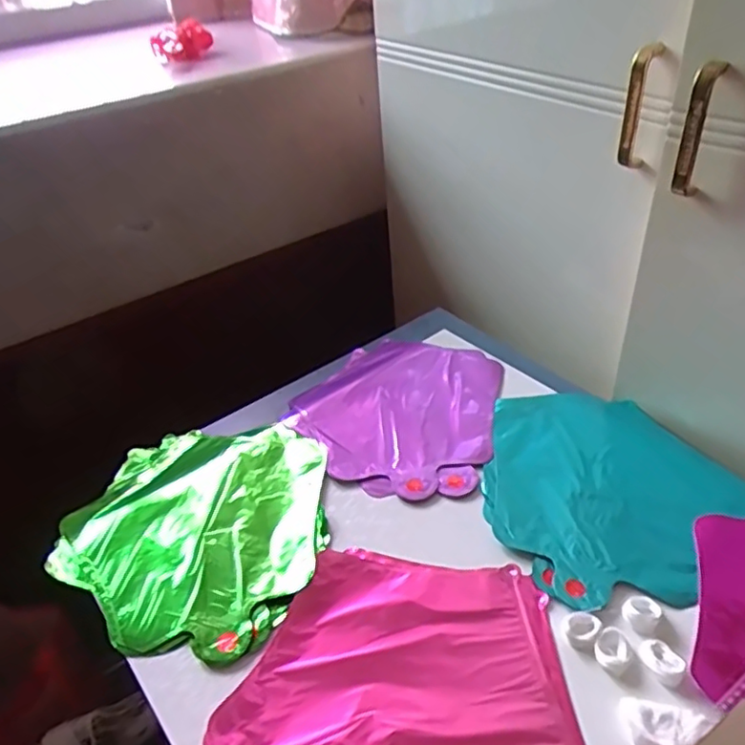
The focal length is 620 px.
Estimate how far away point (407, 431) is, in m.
0.66
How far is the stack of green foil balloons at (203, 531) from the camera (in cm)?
56.3
